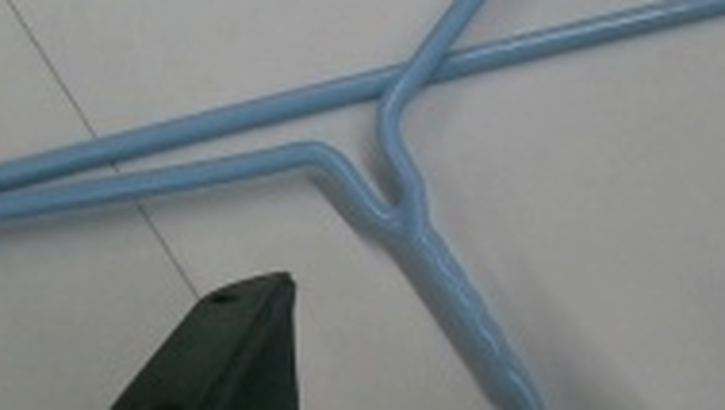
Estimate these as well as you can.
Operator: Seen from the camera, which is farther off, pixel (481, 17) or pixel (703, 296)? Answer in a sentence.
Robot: My answer is pixel (481, 17).
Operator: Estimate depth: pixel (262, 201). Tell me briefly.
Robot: 15.4 cm from the camera.
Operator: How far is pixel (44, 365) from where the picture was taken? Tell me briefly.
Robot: Approximately 14.8 cm.
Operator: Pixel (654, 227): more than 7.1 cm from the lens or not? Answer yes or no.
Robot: Yes.
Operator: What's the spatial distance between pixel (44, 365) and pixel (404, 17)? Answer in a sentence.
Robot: I'd say 9.1 cm.
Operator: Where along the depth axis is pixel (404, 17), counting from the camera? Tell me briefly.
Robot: Roughly 16.4 cm from the viewpoint.
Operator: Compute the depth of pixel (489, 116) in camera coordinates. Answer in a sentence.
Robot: It's 15.6 cm away.
